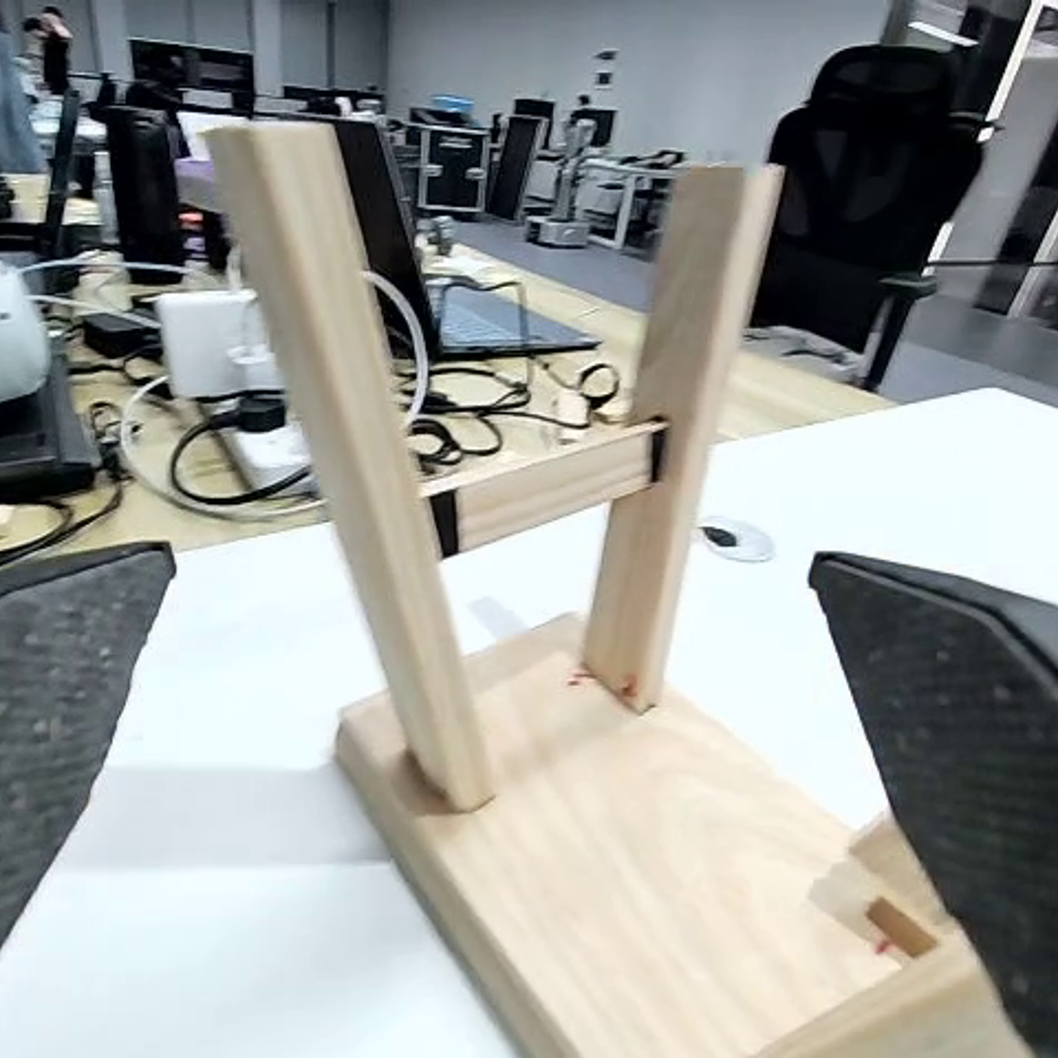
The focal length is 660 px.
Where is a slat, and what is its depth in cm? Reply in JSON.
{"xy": [287, 203], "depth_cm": 14.7}
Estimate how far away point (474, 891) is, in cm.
21.9
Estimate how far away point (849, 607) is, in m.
0.087
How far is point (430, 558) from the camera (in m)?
0.197
